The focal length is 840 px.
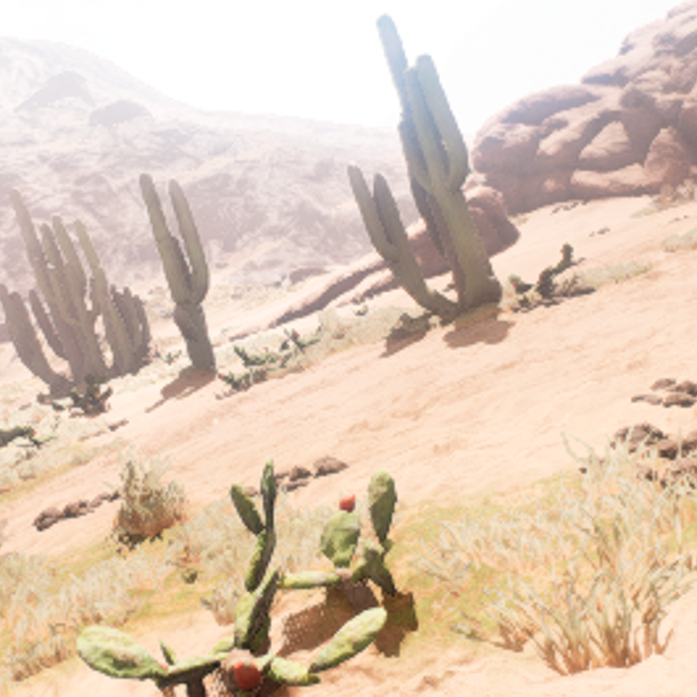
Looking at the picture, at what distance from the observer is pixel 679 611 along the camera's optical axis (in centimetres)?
236

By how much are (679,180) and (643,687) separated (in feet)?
61.0

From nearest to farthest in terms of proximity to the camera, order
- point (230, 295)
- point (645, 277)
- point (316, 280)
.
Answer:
point (645, 277) < point (316, 280) < point (230, 295)

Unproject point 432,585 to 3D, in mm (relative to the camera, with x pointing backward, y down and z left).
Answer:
(-3003, 824, -277)

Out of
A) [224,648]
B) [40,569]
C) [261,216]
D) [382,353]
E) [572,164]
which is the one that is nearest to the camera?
[224,648]

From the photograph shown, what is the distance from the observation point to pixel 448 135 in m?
9.87

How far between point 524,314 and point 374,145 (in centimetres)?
6648

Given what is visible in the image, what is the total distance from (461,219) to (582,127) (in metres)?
13.3

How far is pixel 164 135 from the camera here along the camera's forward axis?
6436 centimetres

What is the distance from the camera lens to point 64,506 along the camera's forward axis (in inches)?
258

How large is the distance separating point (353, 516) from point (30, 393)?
26.8 m

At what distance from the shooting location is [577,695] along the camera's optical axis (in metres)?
2.14

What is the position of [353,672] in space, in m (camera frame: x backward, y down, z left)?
(-2.53, 0.96, 0.00)

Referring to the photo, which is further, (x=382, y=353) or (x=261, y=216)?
(x=261, y=216)

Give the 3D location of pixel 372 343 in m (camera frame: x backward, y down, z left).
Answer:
(-10.95, -0.08, -0.25)

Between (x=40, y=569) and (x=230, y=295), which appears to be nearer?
(x=40, y=569)

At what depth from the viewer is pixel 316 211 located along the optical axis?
2040 inches

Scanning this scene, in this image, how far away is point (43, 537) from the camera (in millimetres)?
5776

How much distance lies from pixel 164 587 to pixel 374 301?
13953mm

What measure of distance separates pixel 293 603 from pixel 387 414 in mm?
3136

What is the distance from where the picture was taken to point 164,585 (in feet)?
12.6

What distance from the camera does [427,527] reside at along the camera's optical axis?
140 inches

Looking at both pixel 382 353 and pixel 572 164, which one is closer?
pixel 382 353
